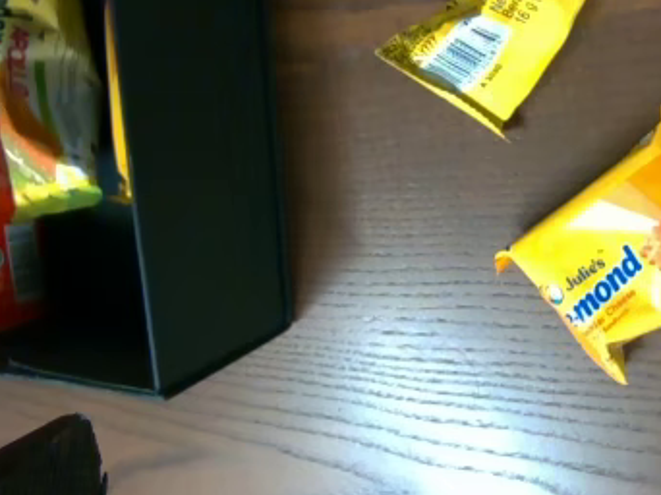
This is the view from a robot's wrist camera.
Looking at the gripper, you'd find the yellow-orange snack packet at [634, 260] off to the right in this shot.
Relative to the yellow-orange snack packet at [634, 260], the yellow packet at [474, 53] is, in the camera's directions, 5.0 cm left, 6.4 cm up and 0.0 cm back.
